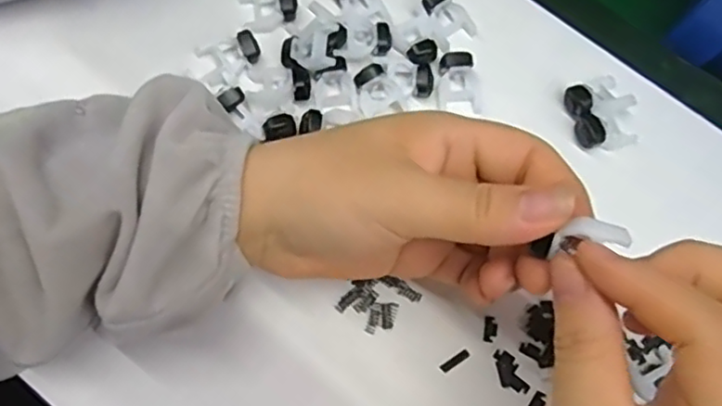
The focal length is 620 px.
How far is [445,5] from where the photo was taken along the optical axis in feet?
1.09

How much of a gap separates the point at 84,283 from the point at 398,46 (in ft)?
0.64

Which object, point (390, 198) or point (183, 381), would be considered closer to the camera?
point (390, 198)

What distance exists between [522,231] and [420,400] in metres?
0.12

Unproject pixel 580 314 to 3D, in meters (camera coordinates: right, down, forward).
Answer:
(0.069, 0.036, 0.205)

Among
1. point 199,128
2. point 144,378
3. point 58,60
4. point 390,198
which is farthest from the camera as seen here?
point 58,60

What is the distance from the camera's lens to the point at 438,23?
332mm

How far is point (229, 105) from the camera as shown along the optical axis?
29.9 centimetres

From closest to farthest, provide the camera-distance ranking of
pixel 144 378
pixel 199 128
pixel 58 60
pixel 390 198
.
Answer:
1. pixel 390 198
2. pixel 199 128
3. pixel 144 378
4. pixel 58 60

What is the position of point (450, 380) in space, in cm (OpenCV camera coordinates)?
(4.0, 8.2, 29.0)

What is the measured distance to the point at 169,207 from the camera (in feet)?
0.69

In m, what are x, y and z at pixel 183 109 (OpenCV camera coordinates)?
(-0.066, -0.035, 0.228)

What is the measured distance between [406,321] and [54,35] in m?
0.23

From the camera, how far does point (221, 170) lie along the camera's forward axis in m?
0.22

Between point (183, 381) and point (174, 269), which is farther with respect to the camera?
point (183, 381)

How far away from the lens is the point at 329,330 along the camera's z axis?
286 mm

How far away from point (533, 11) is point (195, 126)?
0.21m

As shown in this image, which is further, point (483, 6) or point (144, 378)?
point (483, 6)

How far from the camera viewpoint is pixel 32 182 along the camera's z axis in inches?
8.49

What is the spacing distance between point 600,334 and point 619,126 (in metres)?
0.16

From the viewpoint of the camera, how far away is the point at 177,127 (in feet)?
0.73

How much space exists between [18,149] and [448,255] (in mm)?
173

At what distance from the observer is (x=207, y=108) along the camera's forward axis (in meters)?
0.24
